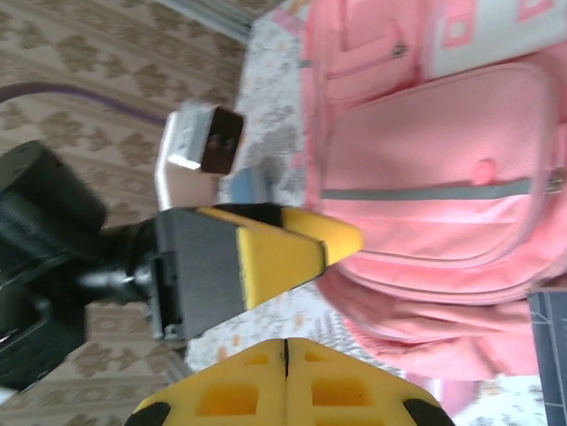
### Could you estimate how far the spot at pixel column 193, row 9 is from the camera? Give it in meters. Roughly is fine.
0.76 meters.

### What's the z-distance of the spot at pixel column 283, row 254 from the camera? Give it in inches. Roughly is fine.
6 inches.

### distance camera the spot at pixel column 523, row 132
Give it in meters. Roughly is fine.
0.24 meters.

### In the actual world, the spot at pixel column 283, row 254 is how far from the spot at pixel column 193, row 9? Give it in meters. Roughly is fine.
0.76 meters.

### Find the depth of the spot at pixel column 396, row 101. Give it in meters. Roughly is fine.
0.34 meters.

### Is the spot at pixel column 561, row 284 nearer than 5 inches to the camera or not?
No.

